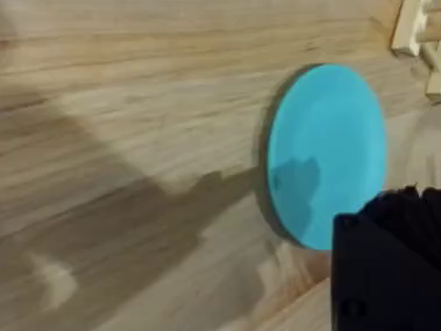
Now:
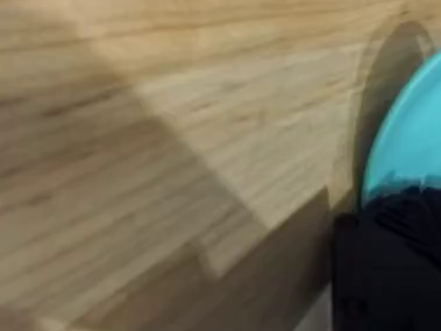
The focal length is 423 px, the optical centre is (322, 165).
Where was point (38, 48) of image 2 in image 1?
out of view
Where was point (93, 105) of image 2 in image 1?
[31, 106]
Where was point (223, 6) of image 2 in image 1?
[123, 50]
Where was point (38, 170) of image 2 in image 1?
out of view
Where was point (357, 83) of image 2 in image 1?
[260, 101]
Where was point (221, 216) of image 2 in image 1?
[130, 183]
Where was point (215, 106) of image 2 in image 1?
[121, 111]
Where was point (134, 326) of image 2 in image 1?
[62, 243]
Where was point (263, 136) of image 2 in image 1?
[165, 133]
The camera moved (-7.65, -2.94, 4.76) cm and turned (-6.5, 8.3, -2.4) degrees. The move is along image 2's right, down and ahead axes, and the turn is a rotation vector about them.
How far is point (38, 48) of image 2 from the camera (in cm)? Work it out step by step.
In image 1: out of view, so can't triangulate
Estimated depth ≈ 7.1 cm
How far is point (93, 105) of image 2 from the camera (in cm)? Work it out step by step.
In image 1: (31, 106)
Lens distortion: small
Without the rotation = (31, 106) rotated by (6.5, -8.3, 2.4) degrees = (-75, 30)
Parallax in x = -75 - 93 = -168 px
Pixels from centre = -75 - 322 = -397 px
Depth = (focal length × move right - pixels from centre × move ahead) / parallax = (423 × (-7.65) - (-397) × 4.76) / (-168) = (-3235.95 - (-1889.72)) / (-168) = -1346.23 / (-168) = 8.0 cm
